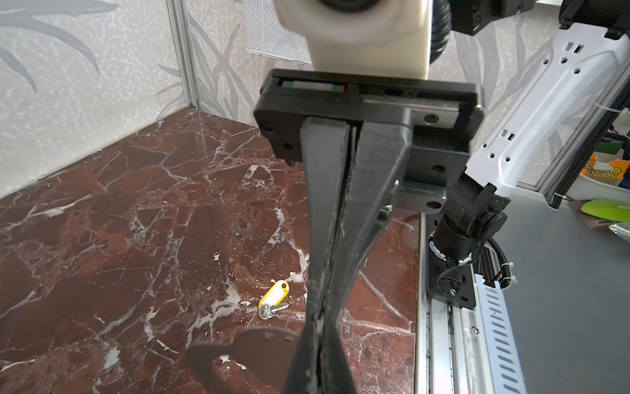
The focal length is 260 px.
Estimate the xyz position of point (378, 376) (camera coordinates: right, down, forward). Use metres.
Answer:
(0.076, 0.199, 0.321)

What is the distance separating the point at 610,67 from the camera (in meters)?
0.277

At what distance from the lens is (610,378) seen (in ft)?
1.116

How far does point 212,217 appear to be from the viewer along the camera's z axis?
0.482m

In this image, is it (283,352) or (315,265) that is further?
(283,352)

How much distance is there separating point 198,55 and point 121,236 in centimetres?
56.9

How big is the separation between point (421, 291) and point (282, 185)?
0.327 m

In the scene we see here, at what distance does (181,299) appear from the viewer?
14.49 inches

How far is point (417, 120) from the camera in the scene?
0.389 ft

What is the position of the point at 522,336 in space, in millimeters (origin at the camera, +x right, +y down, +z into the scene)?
(292, 182, 371)

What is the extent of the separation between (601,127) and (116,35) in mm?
1061

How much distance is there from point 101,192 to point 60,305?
0.719 feet

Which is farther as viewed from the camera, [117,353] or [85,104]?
[85,104]

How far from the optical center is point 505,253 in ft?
1.584

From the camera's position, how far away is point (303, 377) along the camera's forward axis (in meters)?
0.070

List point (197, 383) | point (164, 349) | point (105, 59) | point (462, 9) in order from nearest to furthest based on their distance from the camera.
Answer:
1. point (462, 9)
2. point (197, 383)
3. point (164, 349)
4. point (105, 59)

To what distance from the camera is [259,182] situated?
0.569m

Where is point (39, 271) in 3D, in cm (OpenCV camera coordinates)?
(-38.0, 9.6, 37.8)

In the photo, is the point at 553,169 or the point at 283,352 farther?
the point at 553,169

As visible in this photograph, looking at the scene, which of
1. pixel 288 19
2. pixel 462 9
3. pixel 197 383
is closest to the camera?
pixel 288 19

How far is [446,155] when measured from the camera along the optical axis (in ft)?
0.398

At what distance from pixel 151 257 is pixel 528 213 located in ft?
2.434

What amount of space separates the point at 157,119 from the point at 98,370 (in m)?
0.621
